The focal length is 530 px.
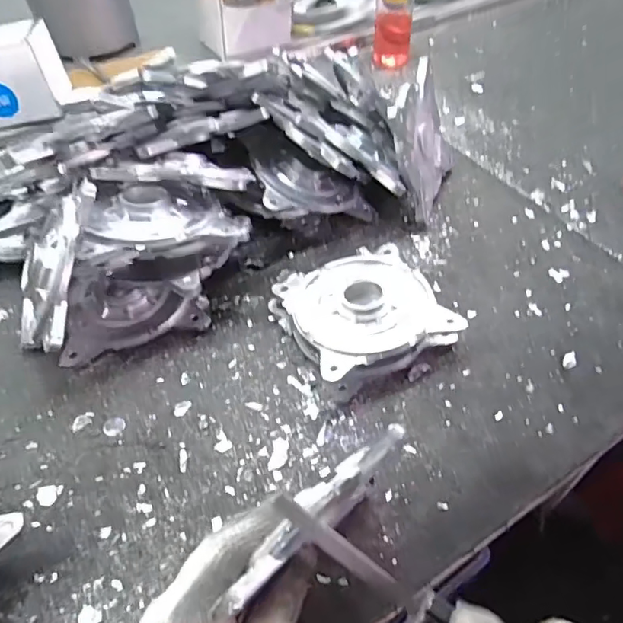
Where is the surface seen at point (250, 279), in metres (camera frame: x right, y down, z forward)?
(-0.067, -0.034, 0.602)

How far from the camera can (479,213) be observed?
660 mm

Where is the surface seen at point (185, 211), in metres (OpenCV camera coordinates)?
(-0.121, -0.096, 0.532)

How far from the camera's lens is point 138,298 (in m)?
0.561

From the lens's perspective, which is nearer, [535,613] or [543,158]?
[543,158]

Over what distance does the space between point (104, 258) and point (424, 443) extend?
1.063 feet

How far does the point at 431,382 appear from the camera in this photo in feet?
1.646

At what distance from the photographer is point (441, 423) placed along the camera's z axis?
0.475 meters

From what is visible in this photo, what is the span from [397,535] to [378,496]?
35mm

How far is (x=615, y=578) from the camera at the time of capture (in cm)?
87.9

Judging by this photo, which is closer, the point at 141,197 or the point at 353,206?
the point at 141,197

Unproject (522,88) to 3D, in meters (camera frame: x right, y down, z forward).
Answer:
(0.335, -0.349, 0.841)

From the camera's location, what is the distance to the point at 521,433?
46.3 centimetres

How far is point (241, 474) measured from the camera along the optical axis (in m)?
0.451

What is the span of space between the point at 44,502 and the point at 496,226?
55.1cm

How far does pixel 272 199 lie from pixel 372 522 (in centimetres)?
35.5

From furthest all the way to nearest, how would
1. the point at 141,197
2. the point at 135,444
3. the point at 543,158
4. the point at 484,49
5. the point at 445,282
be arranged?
the point at 484,49
the point at 543,158
the point at 445,282
the point at 141,197
the point at 135,444

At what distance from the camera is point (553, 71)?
864mm

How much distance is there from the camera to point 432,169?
66.3 centimetres

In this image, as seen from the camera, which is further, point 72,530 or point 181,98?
point 181,98

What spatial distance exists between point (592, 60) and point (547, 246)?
45.6cm

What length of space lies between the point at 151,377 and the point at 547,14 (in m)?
0.962

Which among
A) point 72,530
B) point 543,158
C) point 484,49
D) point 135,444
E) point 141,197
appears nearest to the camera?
point 72,530
